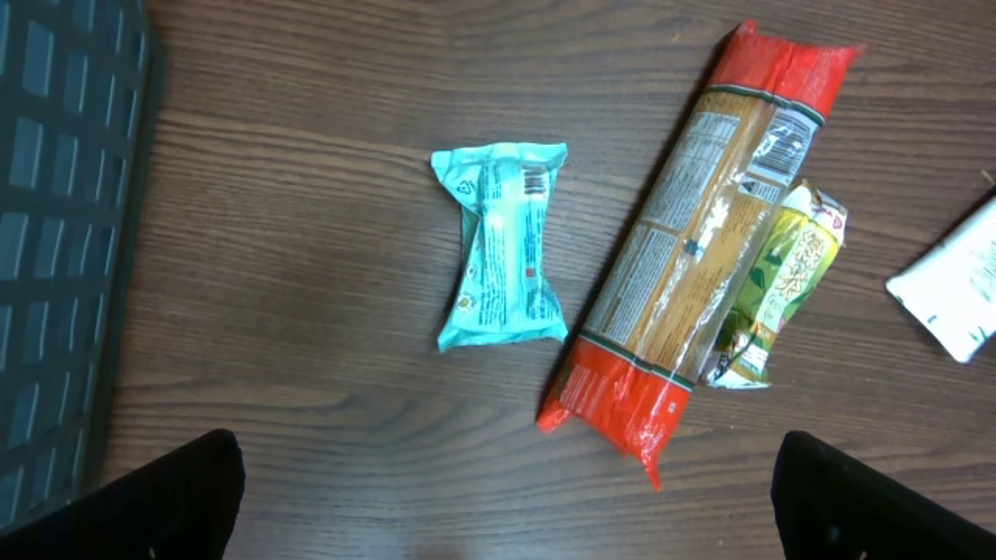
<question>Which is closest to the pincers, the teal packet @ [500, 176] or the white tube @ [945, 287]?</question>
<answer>the teal packet</answer>
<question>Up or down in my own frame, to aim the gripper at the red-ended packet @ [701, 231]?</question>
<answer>down</answer>
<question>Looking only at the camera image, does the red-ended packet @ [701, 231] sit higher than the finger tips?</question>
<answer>yes</answer>
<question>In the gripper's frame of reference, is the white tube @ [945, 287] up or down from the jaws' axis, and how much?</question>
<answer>8.6 cm down</answer>
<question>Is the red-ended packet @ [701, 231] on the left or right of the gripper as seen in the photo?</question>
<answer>right</answer>
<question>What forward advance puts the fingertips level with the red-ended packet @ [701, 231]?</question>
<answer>approx. 21.6 cm</answer>
